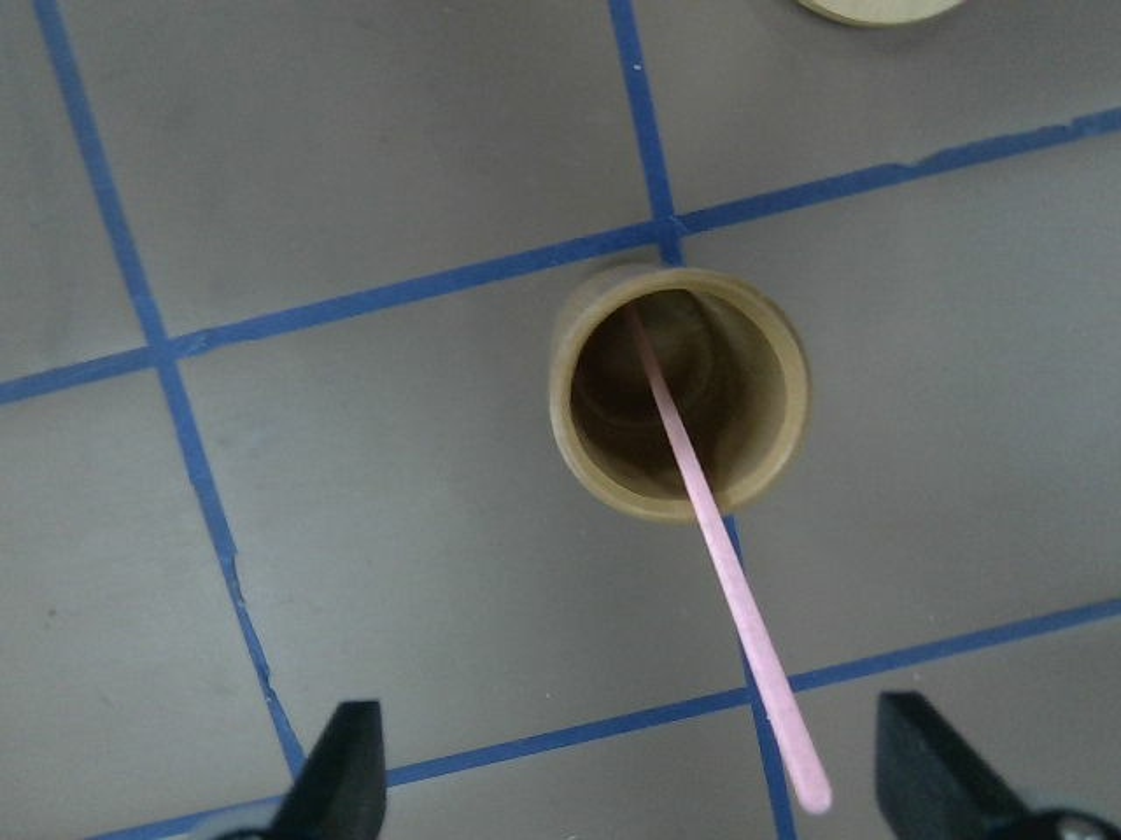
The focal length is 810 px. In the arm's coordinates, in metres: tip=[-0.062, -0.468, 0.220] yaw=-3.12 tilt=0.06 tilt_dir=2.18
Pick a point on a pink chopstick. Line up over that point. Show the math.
Pink chopstick: pixel (799, 756)
Spot straight below the gripper: (575, 465)
Gap right in the picture ≈ 0.044 m
Gap up in the picture ≈ -0.027 m
Picture right, in the arm's axes = (cos(yaw), sin(yaw)) = (cos(-3.12), sin(-3.12)) = (-1.000, -0.022)
Picture up, in the arm's axes = (-sin(yaw), cos(yaw)) = (0.022, -1.000)
Move = gap right × picture right + gap up × picture up = 0.044 × (-1.000, -0.022) + (-0.027) × (0.022, -1.000) = (-0.045, 0.026) m
New position = tip + move = (-0.062, -0.468) + (-0.045, 0.026) = (-0.107, -0.442) m
Distance to move = √((-0.045)² + 0.026²) = 0.052 m
Lined up to begin with (within 0.02 m)? 0.052 ≥ 0.02, so no
